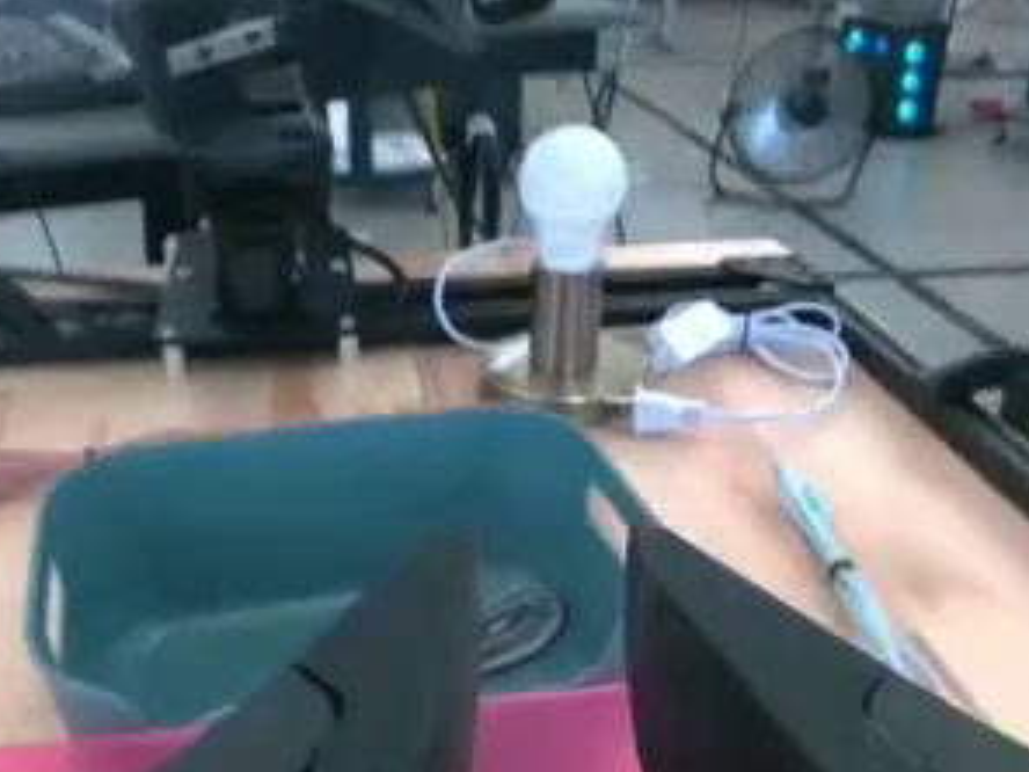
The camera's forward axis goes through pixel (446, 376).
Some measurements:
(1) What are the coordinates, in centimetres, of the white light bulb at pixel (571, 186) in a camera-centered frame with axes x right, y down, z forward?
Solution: (6.4, -9.6, 58.3)
